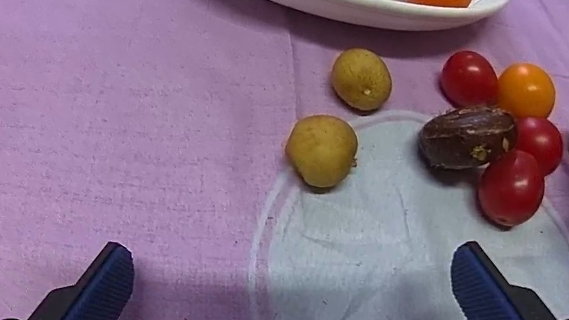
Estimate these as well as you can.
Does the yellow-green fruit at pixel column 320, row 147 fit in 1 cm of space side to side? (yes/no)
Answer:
no
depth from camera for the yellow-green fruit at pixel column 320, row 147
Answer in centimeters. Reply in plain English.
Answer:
The camera is separated from the yellow-green fruit at pixel column 320, row 147 by 14 cm.
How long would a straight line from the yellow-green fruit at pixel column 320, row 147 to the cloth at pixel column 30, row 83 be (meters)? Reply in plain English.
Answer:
Going straight from the yellow-green fruit at pixel column 320, row 147 to the cloth at pixel column 30, row 83 covers 0.13 m.
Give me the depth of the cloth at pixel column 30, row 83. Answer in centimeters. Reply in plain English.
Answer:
Along the camera's viewing axis, the cloth at pixel column 30, row 83 is 16 cm out.
